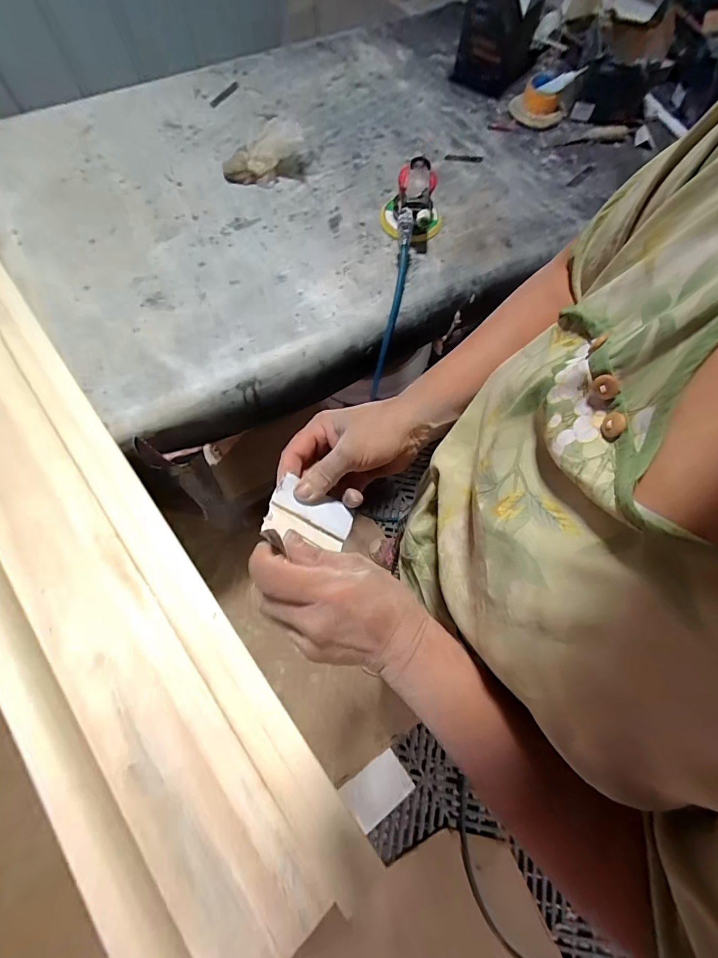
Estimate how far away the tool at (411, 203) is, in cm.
68.5
